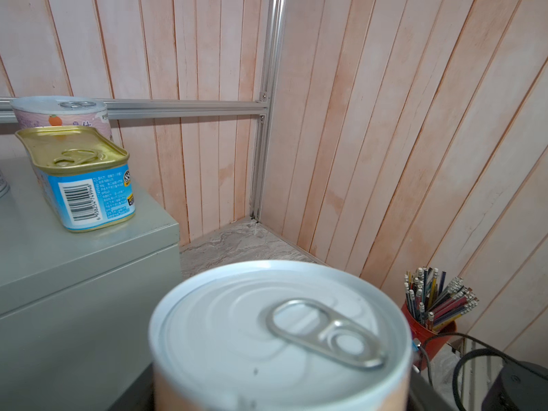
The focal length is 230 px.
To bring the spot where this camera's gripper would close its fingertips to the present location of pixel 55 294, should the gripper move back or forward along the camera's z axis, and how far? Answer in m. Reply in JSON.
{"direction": "forward", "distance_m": 0.065}

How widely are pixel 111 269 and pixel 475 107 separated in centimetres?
64.3

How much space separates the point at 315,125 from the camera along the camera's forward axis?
0.688 meters

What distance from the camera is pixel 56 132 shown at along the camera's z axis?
211 millimetres

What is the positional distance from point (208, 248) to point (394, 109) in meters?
0.618

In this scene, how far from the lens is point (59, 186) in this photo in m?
0.157

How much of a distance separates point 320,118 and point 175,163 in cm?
42.2

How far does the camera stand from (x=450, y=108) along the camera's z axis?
0.487 metres

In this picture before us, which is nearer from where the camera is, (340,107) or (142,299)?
(142,299)

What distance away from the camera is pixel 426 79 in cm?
49.9

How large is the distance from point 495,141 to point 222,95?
2.086 feet

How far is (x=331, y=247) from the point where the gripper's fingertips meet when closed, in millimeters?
707

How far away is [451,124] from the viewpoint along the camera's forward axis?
0.493m

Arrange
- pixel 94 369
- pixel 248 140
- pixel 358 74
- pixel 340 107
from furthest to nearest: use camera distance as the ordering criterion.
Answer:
pixel 248 140 → pixel 340 107 → pixel 358 74 → pixel 94 369

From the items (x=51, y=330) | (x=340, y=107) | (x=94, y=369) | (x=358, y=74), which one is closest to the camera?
(x=51, y=330)

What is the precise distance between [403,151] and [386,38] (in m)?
0.239

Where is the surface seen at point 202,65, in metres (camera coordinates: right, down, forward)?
(-0.176, -0.322, 0.579)

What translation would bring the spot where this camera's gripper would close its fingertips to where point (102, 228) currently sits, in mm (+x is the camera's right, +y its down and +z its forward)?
(-138, -36, 93)

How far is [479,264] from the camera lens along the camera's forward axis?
526mm

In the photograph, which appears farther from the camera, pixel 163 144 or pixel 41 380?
pixel 163 144

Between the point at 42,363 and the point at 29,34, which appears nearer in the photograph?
the point at 42,363

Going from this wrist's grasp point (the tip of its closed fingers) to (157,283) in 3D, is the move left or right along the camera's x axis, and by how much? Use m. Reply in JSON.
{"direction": "left", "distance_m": 0.109}

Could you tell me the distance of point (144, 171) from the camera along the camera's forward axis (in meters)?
0.567

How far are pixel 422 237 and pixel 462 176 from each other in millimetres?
163

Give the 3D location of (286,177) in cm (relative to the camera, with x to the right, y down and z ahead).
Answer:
(4.4, -9.0, 80.6)

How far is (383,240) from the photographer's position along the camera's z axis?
65.3 centimetres

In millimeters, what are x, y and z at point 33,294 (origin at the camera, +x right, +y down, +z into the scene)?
(-154, 53, 146)
